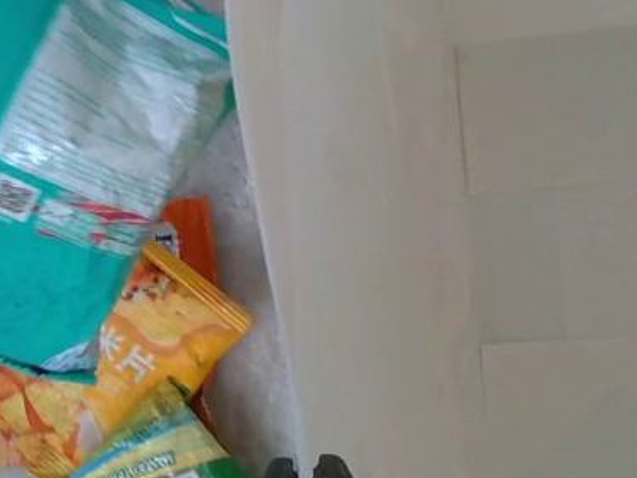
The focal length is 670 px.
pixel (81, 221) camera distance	19.6 cm
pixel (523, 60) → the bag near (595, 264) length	9.0 cm
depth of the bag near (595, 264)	27.6 cm
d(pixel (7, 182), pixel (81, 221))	2.3 cm
